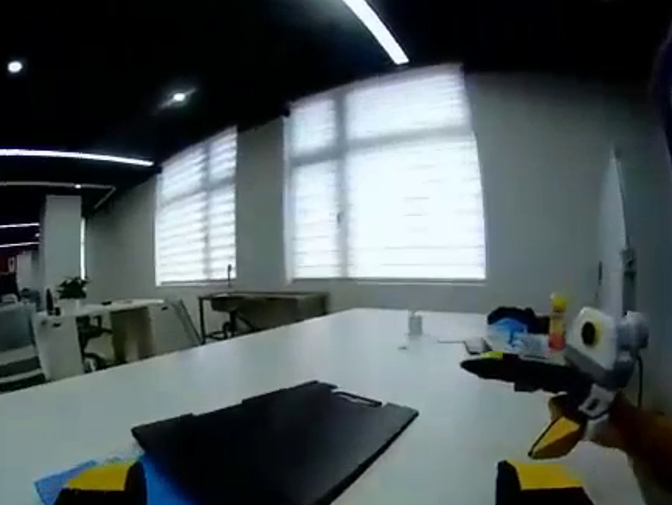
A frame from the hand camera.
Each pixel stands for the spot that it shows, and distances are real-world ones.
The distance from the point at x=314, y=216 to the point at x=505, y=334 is 7 feet.
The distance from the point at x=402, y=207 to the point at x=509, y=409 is 7 feet.
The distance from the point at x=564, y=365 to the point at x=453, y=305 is 7 feet.
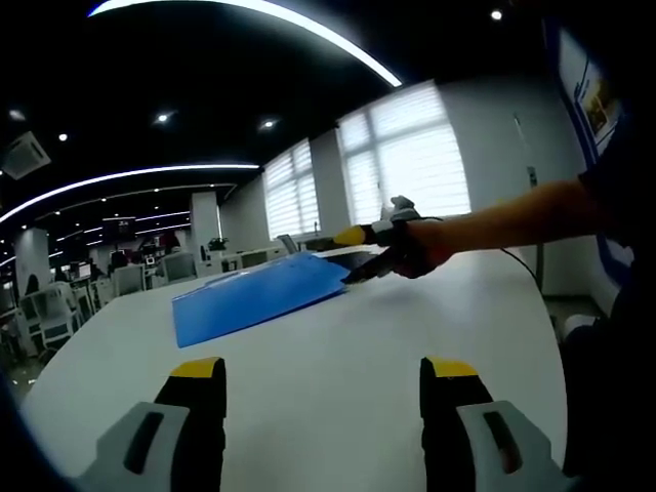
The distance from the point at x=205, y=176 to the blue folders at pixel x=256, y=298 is 18 feet.
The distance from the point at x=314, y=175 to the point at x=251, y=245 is 9 feet.
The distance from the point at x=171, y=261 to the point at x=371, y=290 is 8 feet.
